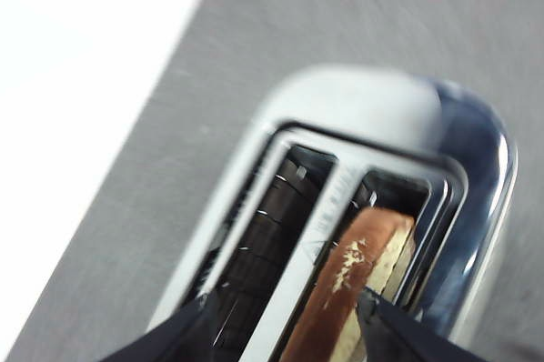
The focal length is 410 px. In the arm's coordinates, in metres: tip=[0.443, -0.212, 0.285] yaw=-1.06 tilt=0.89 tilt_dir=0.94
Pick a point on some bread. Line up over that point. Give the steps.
Bread: pixel (325, 336)
Where the gripper would land: (339, 324)
Offset right in the image ≈ -0.007 m
Offset up in the image ≈ -0.004 m
Image right, in the arm's axes = (cos(yaw), sin(yaw)) = (cos(-1.06), sin(-1.06)) = (0.489, -0.872)
Image up, in the arm's axes = (-sin(yaw), cos(yaw)) = (0.872, 0.489)
Move = offset right * image right + offset up * image up = -0.007 * (0.489, -0.872) + (-0.004) * (0.872, 0.489) = (-0.007, 0.004) m
New position = tip + move = (0.443, -0.212) + (-0.007, 0.004) = (0.436, -0.208) m
Distance to move = sqrt((-0.007)^2 + 0.004^2) = 0.008 m
Lined up before the move (within 0.02 m)? 0.008 < 0.02, so yes
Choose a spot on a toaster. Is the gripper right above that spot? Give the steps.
Toaster: pixel (343, 140)
Where the gripper would land: (339, 324)
Offset right in the image ≈ -0.003 m
Offset up in the image ≈ 0.111 m
Image right, in the arm's axes = (cos(yaw), sin(yaw)) = (cos(-1.06), sin(-1.06)) = (0.489, -0.872)
Image up, in the arm's axes = (-sin(yaw), cos(yaw)) = (0.872, 0.489)
Move = offset right * image right + offset up * image up = -0.003 * (0.489, -0.872) + 0.111 * (0.872, 0.489) = (0.095, 0.057) m
New position = tip + move = (0.443, -0.212) + (0.095, 0.057) = (0.538, -0.155) m
Distance to move = sqrt(0.095^2 + 0.057^2) = 0.111 m
Lined up (within 0.02 m)? 0.111 >= 0.02, so no
